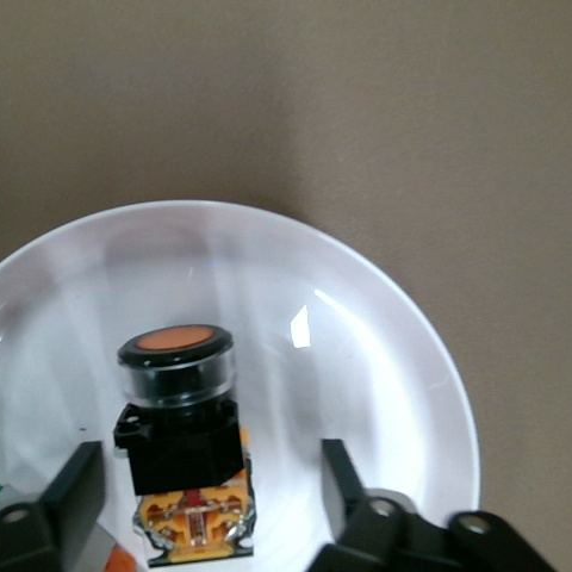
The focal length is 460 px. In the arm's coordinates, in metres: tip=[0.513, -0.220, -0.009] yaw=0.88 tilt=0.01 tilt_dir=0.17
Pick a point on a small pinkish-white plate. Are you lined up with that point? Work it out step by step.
Small pinkish-white plate: at (371, 346)
Spot straight below the gripper: (212, 455)
Error right in the image ≈ 0.054 m
Error up in the image ≈ 0.042 m
Image right, in the arm's axes = (cos(yaw), sin(yaw)) = (cos(0.88), sin(0.88)) = (0.637, 0.771)
Image up, in the arm's axes = (-sin(yaw), cos(yaw)) = (-0.771, 0.637)
Move = error right * image right + error up * image up = 0.054 * (0.637, 0.771) + 0.042 * (-0.771, 0.637) = (0.002, 0.068) m
Target = tip + move = (0.513, -0.220) + (0.002, 0.068) = (0.515, -0.152) m
Length of the move = sqrt(0.002^2 + 0.068^2) = 0.068 m
Lined up (within 0.02 m)? 0.068 >= 0.02, so no
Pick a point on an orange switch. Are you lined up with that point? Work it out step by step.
Orange switch: at (180, 442)
Spot straight below the gripper: (212, 455)
Error right in the image ≈ -0.006 m
Error up in the image ≈ 0.023 m
Image right, in the arm's axes = (cos(yaw), sin(yaw)) = (cos(0.88), sin(0.88)) = (0.637, 0.771)
Image up, in the arm's axes = (-sin(yaw), cos(yaw)) = (-0.771, 0.637)
Move = error right * image right + error up * image up = -0.006 * (0.637, 0.771) + 0.023 * (-0.771, 0.637) = (-0.022, 0.010) m
Target = tip + move = (0.513, -0.220) + (-0.022, 0.010) = (0.491, -0.210) m
Length of the move = sqrt((-0.022)^2 + 0.010^2) = 0.024 m
Lined up (within 0.02 m)? 0.024 >= 0.02, so no
